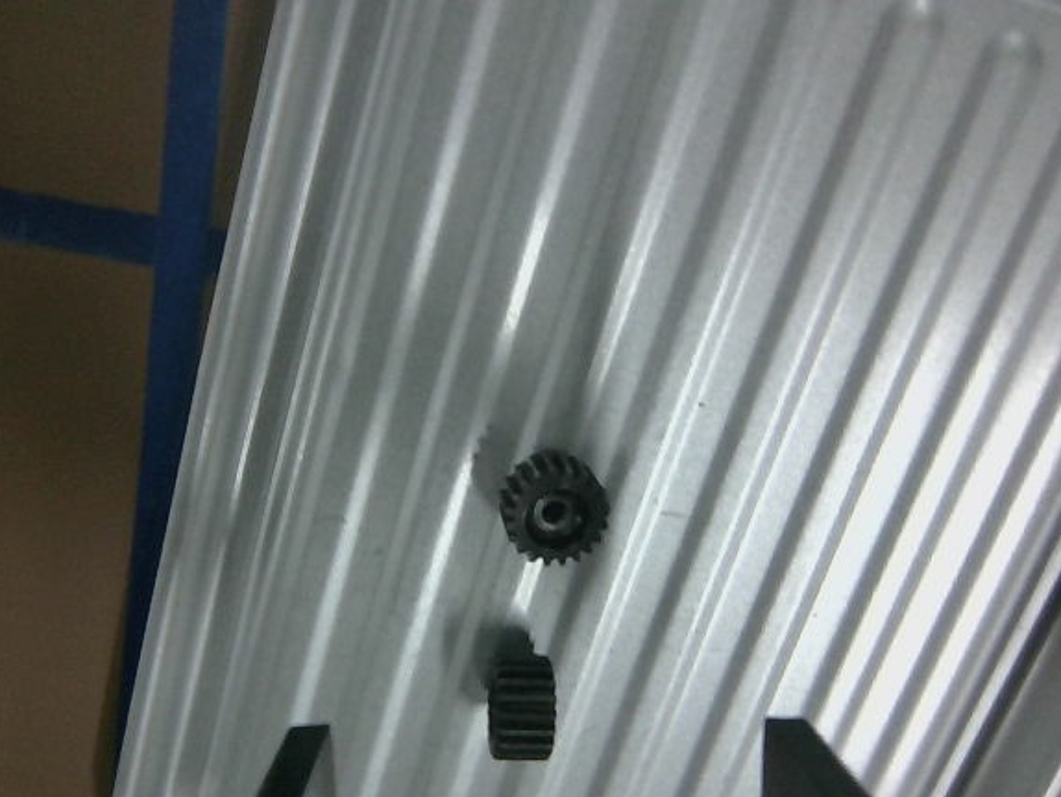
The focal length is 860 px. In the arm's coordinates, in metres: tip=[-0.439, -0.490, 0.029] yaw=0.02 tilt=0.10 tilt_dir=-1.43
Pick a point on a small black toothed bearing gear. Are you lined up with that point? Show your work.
Small black toothed bearing gear: at (553, 498)
Spot straight below the gripper: (537, 709)
Error right in the image ≈ 0.004 m
Error up in the image ≈ 0.044 m
Image right, in the arm's axes = (cos(yaw), sin(yaw)) = (cos(0.02), sin(0.02)) = (1.000, 0.020)
Image up, in the arm's axes = (-sin(yaw), cos(yaw)) = (-0.020, 1.000)
Move = error right * image right + error up * image up = 0.004 * (1.000, 0.020) + 0.044 * (-0.020, 1.000) = (0.003, 0.044) m
Target = tip + move = (-0.439, -0.490) + (0.003, 0.044) = (-0.436, -0.446) m
Distance to move = sqrt(0.003^2 + 0.044^2) = 0.044 m
Lined up (within 0.02 m)? 0.044 >= 0.02, so no
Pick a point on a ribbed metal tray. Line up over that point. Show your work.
Ribbed metal tray: at (732, 250)
Spot straight below the gripper: (537, 709)
Error right in the image ≈ 0.040 m
Error up in the image ≈ 0.091 m
Image right, in the arm's axes = (cos(yaw), sin(yaw)) = (cos(0.02), sin(0.02)) = (1.000, 0.020)
Image up, in the arm's axes = (-sin(yaw), cos(yaw)) = (-0.020, 1.000)
Move = error right * image right + error up * image up = 0.040 * (1.000, 0.020) + 0.091 * (-0.020, 1.000) = (0.038, 0.092) m
Target = tip + move = (-0.439, -0.490) + (0.038, 0.092) = (-0.401, -0.398) m
Distance to move = sqrt(0.038^2 + 0.092^2) = 0.100 m
Already lined up (within 0.02 m)? 0.100 >= 0.02, so no
